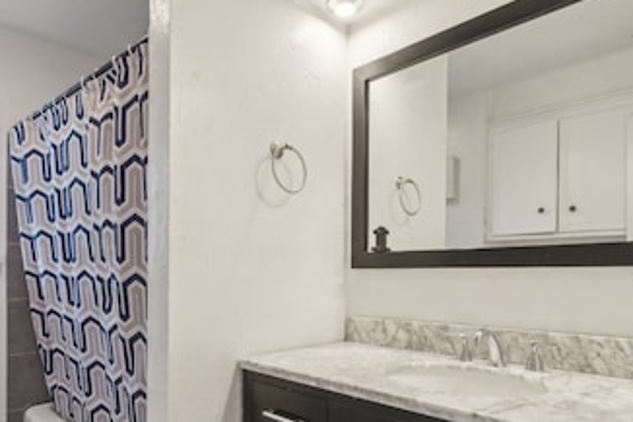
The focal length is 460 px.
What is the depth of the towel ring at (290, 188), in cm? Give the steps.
Opposite edges: (288, 143), (288, 195)
True size ~ 17.9 cm
Apparent size = 195 - 143 = 52 px
Distance = focal length * true size / apparent size = 460 * 17.9 / 52 = 158.3 cm
